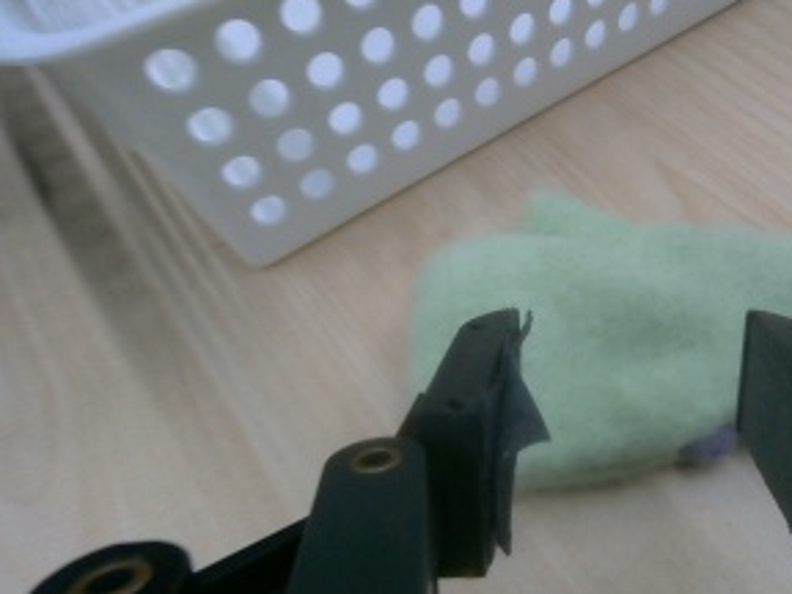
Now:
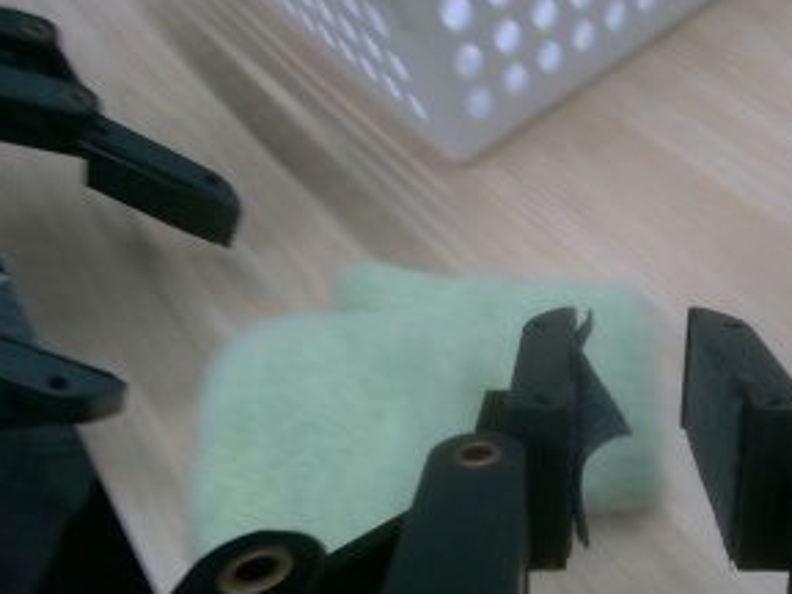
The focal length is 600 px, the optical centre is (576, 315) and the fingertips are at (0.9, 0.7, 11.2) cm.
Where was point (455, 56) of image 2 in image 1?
[222, 168]
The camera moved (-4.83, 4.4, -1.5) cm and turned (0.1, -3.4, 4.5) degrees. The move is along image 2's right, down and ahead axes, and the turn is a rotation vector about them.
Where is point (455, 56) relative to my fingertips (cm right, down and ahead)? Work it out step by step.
Same point in image 1: (222, 168)
Lens distortion: small
Without the rotation = (222, 168) rotated by (-0.1, 3.4, -4.5) degrees = (259, 200)
Shift in x = 259 - 455 = -196 px
Pixels from centre = 259 - 576 = -317 px
Depth = (focal length * move right - pixels from centre * move ahead) / shift = (600 * (-4.83) - (-317) * (-1.5)) / (-196) = (-2898 - 475.5) / (-196) = -3373.5 / (-196) = 17.2 cm
Right of the camera = (x - centre x) * depth / focal length = (455 - 576) * 17.2 / 600 = -3.5 cm
Down from the camera = (y - centre y) * depth / focal length = (56 - 315) * 17.2 / 600 = -7.4 cm
From the fingertips = (right, down, depth) - fingertips = (-3.5, -7.4, 17.2) - (0.9, 0.7, 11.2) = (-4.4, -8.1, 6.0) cm
Between the fingers? no
